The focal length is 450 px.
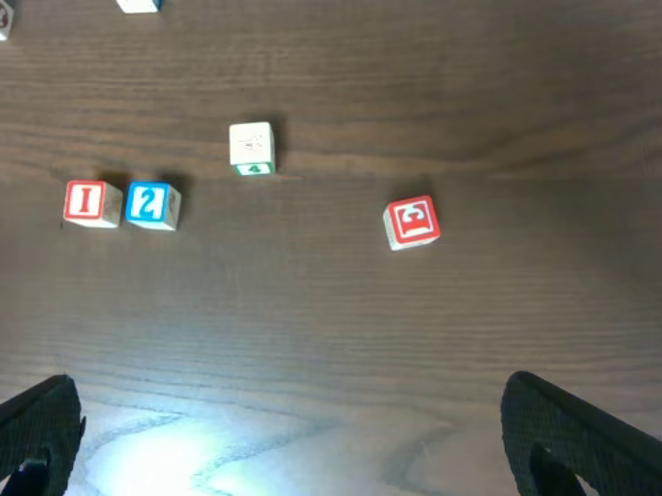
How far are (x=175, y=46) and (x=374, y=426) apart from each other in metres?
0.340

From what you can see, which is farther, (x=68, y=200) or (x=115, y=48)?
(x=115, y=48)

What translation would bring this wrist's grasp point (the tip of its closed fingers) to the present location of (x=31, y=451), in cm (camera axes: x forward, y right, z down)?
(-2.0, -4.4, 0.2)

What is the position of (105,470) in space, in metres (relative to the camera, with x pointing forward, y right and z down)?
(0.314, -0.167, 0.165)

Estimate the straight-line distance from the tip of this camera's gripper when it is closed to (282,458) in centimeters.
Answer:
25.3

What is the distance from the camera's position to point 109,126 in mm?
353

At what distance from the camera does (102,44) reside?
363 millimetres

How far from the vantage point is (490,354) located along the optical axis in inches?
12.97

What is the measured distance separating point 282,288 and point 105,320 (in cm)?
14.0

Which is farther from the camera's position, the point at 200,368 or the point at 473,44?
the point at 473,44

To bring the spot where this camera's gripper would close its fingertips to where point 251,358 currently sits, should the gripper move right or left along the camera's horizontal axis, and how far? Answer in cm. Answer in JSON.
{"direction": "left", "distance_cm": 4.9}

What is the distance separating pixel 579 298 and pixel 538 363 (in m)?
0.055

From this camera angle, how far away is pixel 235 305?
1.091 feet

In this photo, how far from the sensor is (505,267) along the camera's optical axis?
1.110ft

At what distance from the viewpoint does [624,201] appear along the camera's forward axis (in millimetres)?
346

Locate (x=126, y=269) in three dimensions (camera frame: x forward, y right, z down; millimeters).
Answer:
(336, -161, 17)

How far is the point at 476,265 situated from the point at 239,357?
187 millimetres

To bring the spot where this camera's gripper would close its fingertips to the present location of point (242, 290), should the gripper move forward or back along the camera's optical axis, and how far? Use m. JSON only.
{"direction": "forward", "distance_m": 0.240}

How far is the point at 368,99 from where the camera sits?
357 millimetres

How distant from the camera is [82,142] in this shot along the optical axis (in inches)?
13.79

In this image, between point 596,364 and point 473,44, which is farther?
point 473,44

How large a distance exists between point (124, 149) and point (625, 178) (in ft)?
1.259

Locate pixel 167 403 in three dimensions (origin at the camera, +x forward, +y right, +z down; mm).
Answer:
(322, -122, 116)

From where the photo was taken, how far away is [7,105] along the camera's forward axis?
355 mm

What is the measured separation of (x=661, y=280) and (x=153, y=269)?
14.51 inches
